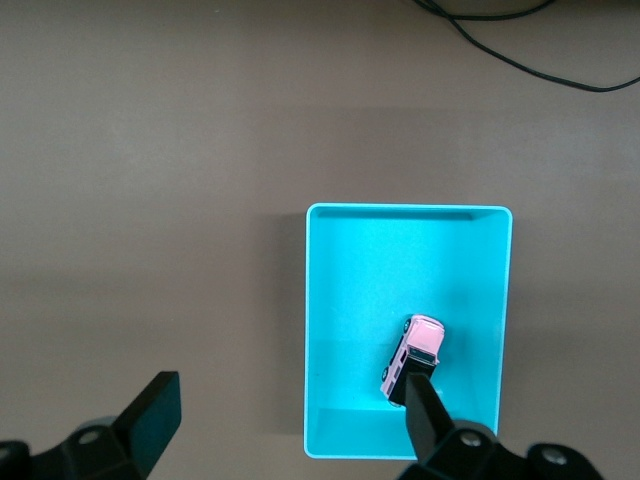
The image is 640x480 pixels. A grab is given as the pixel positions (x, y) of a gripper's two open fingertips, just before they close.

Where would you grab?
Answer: [[382, 357], [438, 368]]

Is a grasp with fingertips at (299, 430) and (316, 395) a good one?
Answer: No

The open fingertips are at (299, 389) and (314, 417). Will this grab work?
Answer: No

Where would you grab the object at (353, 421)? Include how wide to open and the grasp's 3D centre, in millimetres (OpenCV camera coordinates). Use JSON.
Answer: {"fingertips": [[296, 405], [318, 396]], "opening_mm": 31, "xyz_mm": [-19, 210, 508]}

